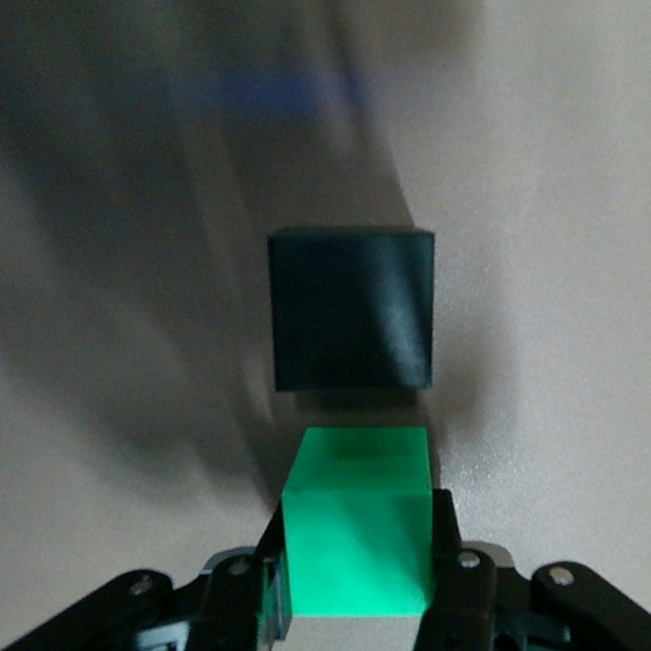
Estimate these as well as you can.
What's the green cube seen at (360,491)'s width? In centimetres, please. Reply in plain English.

The green cube seen at (360,491) is roughly 3.5 cm across.

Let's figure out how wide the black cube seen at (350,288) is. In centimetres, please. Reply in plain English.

The real-world width of the black cube seen at (350,288) is close to 3.5 cm.

